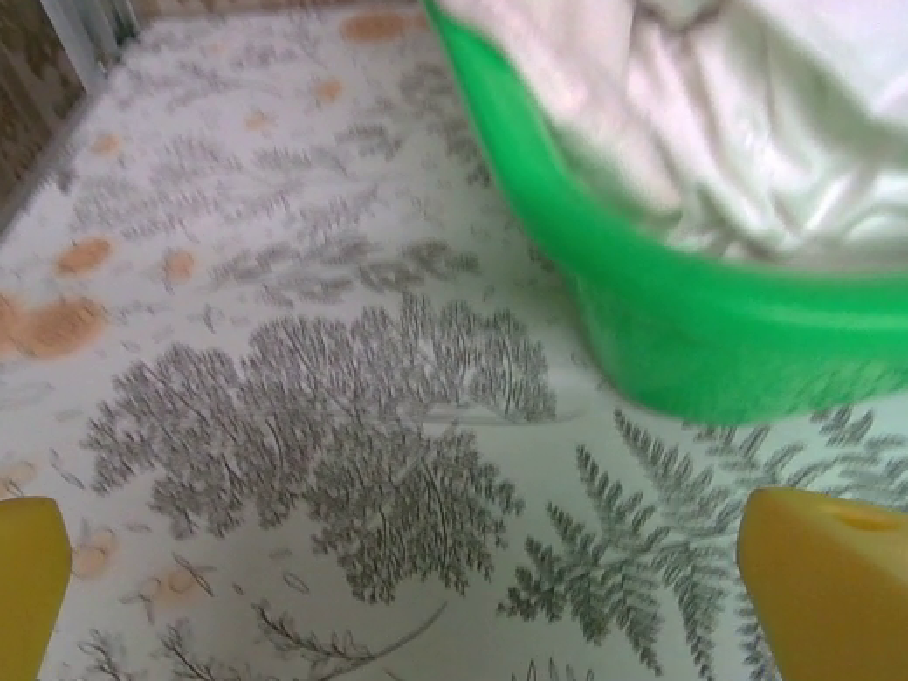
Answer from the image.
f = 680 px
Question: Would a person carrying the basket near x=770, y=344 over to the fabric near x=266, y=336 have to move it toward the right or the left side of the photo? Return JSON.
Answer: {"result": "left"}

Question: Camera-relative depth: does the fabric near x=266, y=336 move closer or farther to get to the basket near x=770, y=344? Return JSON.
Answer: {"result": "closer"}

